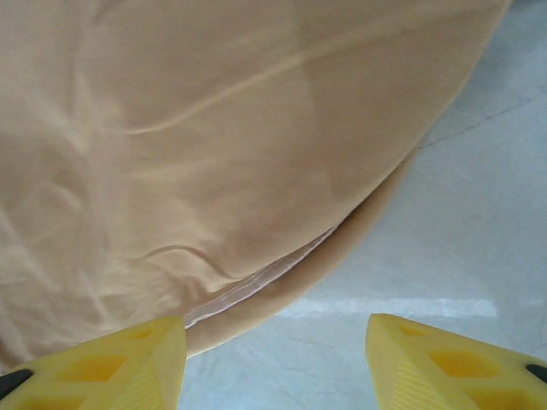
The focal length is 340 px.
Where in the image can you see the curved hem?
(282, 273)

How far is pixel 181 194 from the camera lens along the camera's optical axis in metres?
0.15

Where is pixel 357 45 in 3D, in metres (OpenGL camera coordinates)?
(0.027, 0.049, -0.102)

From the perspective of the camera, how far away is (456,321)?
11.5cm

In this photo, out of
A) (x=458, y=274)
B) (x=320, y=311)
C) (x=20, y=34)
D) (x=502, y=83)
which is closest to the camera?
(x=502, y=83)

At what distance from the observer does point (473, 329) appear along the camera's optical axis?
11.3 cm

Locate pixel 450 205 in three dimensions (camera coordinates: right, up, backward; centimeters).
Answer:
(5.7, 0.0, -10.5)

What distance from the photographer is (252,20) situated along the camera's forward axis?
0.373 ft

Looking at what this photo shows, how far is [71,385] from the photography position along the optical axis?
59mm

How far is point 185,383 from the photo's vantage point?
194 mm

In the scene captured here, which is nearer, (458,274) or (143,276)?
(458,274)

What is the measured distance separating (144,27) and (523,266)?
0.16m

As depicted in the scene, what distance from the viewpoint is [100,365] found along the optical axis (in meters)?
0.07

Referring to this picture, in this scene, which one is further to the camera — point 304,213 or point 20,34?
point 20,34

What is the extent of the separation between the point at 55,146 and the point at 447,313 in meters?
0.20

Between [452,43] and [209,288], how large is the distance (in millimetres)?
131

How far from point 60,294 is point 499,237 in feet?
0.78

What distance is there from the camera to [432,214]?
0.11 meters
